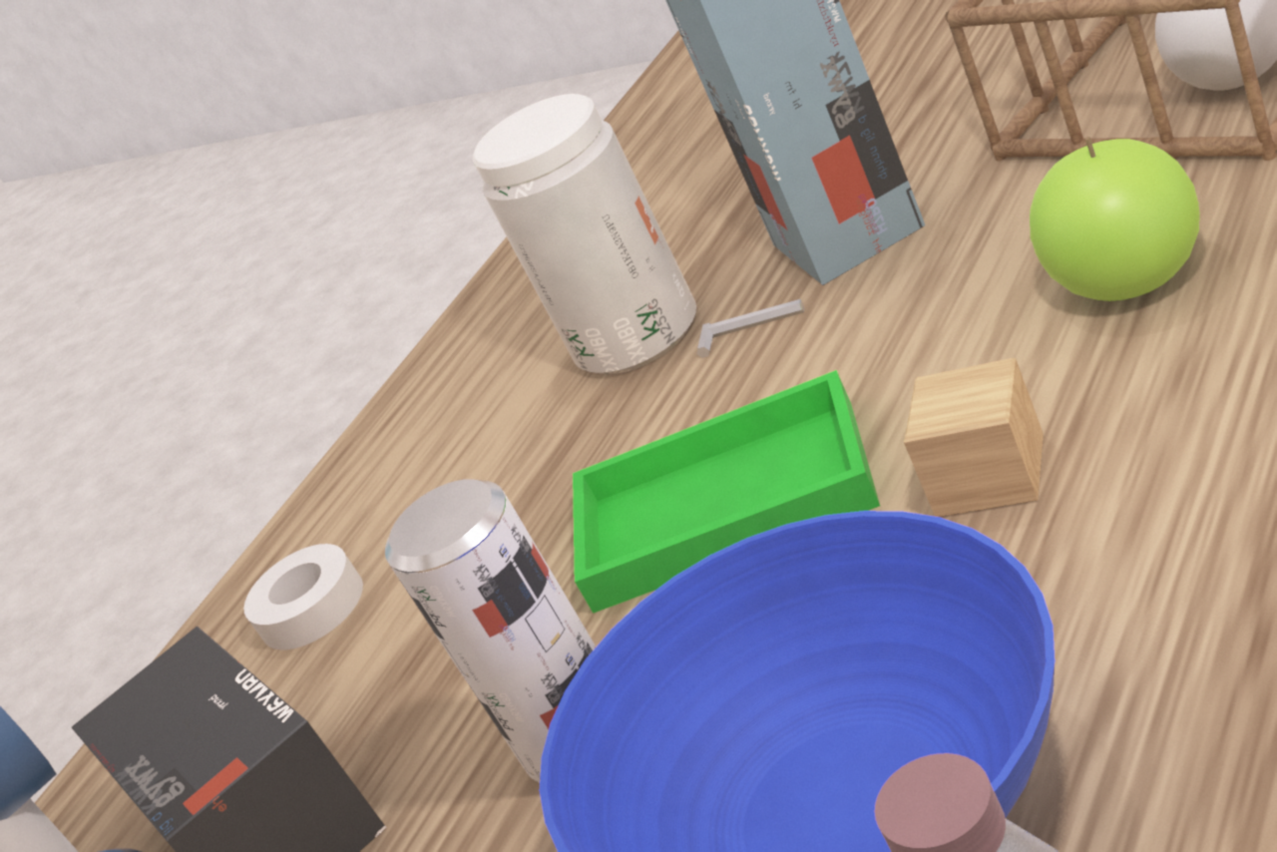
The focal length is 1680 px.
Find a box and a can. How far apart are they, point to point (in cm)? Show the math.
Box: pixel (224, 759), depth ≈ 70.5 cm
Can: pixel (492, 607), depth ≈ 65.4 cm
Gap in the image plane ≈ 13.6 cm
Depth gap = 70.5 - 65.4 = 5.1 cm
Total distance = √(gap in the image plane² + depth gap²) = √(13.6² + 5.1²) = 14.5 cm
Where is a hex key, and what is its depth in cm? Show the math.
Location: (745, 323)
Edge pixels: (698, 343), (794, 300)
Size in the image = √((794 - 698)² + (343 - 300)²) = 105 px
Physical size ≈ 5.9 cm
Distance = focal length · physical size / size in the image = 1680 · 5.9 / 105 = 94.4 cm
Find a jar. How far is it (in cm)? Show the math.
Location: (585, 234)
Edge pixels: (522, 109), (648, 362)
Size in the image = √((648 - 522)² + (362 - 109)²) = 283 px
Physical size ≈ 15.9 cm
Distance = focal length · physical size / size in the image = 1680 · 15.9 / 283 = 94.4 cm
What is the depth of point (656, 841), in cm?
63.5
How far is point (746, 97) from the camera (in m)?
0.893
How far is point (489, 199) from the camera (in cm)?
92.5
